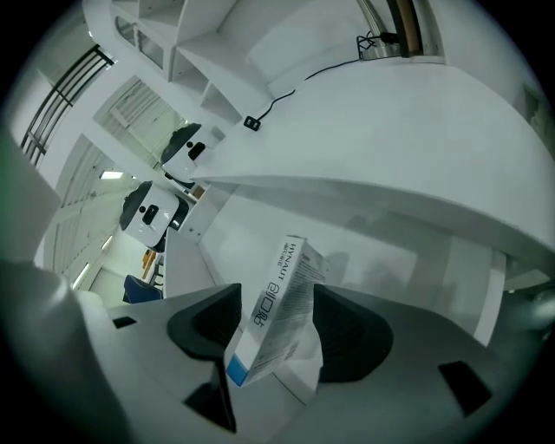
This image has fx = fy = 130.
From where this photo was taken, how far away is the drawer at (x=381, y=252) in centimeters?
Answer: Along the camera's viewing axis, the drawer at (x=381, y=252) is 12.1 cm out.
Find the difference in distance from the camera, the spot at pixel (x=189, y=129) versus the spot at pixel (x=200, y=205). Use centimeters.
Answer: Compared with the spot at pixel (x=200, y=205), the spot at pixel (x=189, y=129) is farther from the lens by 43.0 cm.
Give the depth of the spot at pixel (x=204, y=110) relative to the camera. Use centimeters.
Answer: Along the camera's viewing axis, the spot at pixel (x=204, y=110) is 55.5 cm out.
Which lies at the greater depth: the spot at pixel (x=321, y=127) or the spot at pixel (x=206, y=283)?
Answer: Comparing how far the spot at pixel (x=321, y=127) and the spot at pixel (x=206, y=283) are from the camera, the farther is the spot at pixel (x=206, y=283).
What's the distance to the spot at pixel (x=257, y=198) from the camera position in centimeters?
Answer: The depth of the spot at pixel (x=257, y=198) is 32.3 cm.
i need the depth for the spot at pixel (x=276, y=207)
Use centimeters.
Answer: Measured from the camera, the spot at pixel (x=276, y=207) is 26.4 cm away.
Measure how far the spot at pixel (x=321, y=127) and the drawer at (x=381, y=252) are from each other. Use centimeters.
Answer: Straight-line distance, the spot at pixel (x=321, y=127) to the drawer at (x=381, y=252): 14.0 cm.
